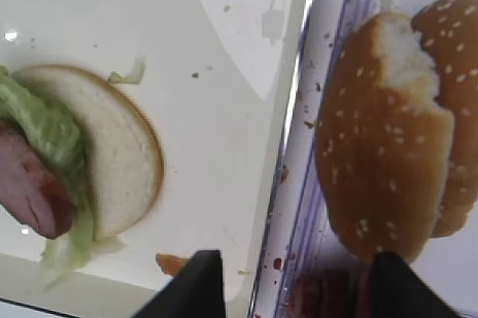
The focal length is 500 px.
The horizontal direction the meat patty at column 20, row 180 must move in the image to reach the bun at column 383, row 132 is right.
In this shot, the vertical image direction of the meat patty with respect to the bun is down.
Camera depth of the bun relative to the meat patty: closer.
